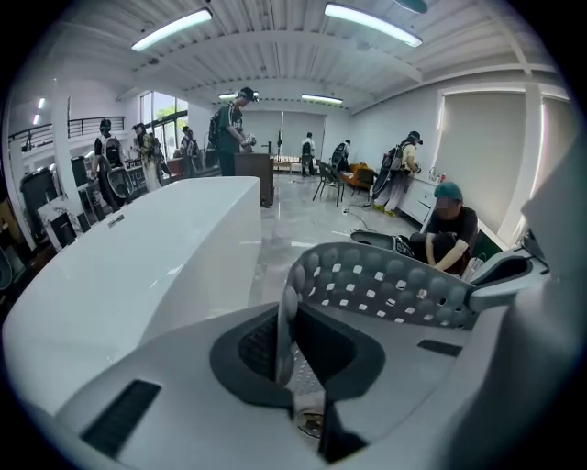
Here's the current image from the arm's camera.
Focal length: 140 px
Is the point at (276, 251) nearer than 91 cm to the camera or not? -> No.
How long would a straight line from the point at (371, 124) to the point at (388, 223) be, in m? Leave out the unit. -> 3.411
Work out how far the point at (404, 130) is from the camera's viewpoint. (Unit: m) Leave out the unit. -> 2.117
